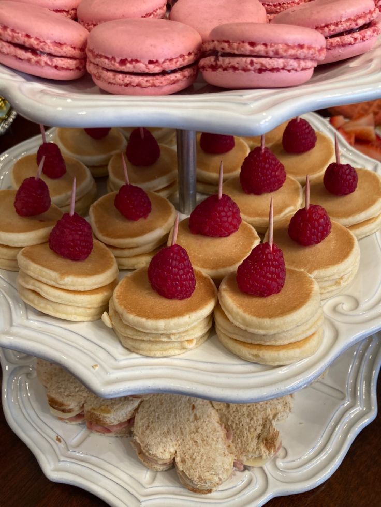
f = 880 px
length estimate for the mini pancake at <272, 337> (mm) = 44
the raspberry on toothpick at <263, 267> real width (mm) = 20
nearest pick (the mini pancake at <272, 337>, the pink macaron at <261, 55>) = pink macaron
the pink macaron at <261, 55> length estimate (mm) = 48
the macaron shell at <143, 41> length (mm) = 43
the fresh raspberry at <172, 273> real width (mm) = 20
